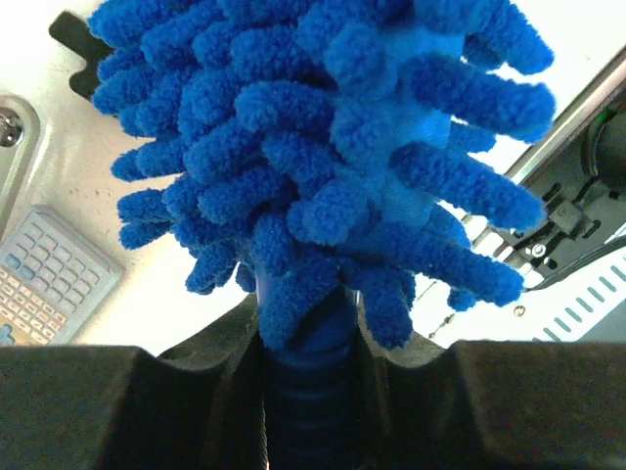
Depth reading at the spot at pixel (117, 328)?
Somewhere near 31.2 cm.
Check which of the spot at pixel (518, 285) and the spot at pixel (327, 376) is farther from the camera.
That's the spot at pixel (327, 376).
In this picture, how far from the camera is the duster @ (323, 147)?
Maybe 6.7 cm.
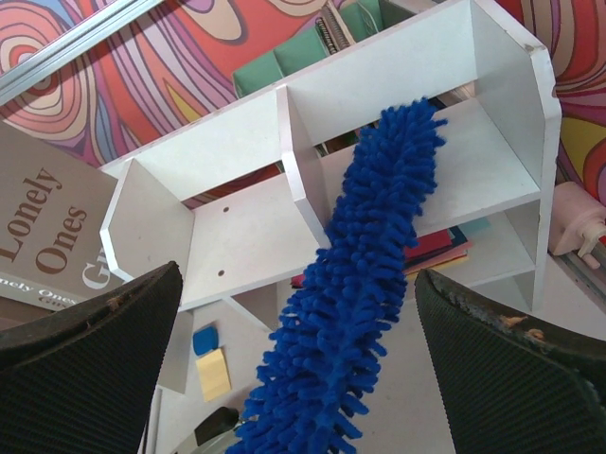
Depth reading at the duster @ (369, 284)?
Somewhere near 27.4 cm.
Check which of the spot at pixel (68, 423) and the bookshelf @ (237, 143) is farther from the camera.
That's the bookshelf @ (237, 143).
In this picture, how far from the camera is the spot at pixel (311, 307)?
Maybe 27.3 cm.
